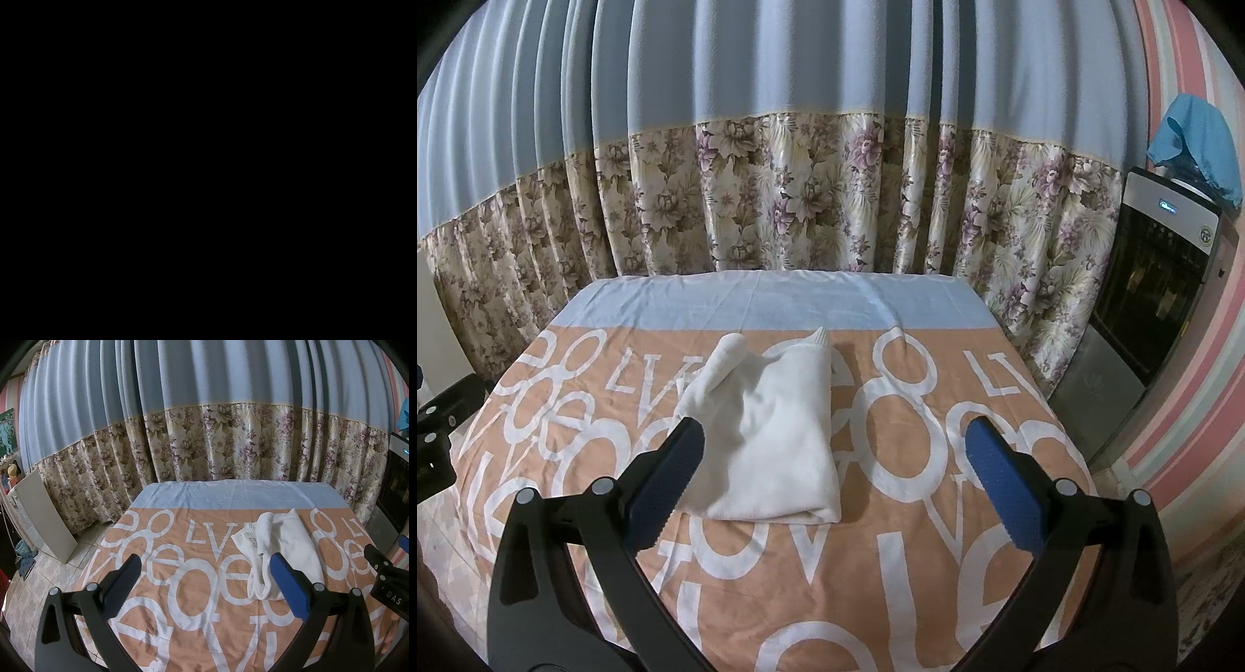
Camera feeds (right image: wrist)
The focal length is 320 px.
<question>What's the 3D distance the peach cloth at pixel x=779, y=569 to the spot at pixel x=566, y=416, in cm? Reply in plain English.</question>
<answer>Roughly 39.9 cm.</answer>
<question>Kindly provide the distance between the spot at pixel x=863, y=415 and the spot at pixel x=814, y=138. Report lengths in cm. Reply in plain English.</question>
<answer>Around 72.5 cm.</answer>
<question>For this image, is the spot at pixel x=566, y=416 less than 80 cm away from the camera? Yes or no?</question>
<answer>yes</answer>
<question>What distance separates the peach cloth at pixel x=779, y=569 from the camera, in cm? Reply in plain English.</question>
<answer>I'd estimate 24.1 cm.</answer>
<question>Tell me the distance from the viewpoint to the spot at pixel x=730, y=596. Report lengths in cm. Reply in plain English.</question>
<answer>Approximately 21.0 cm.</answer>
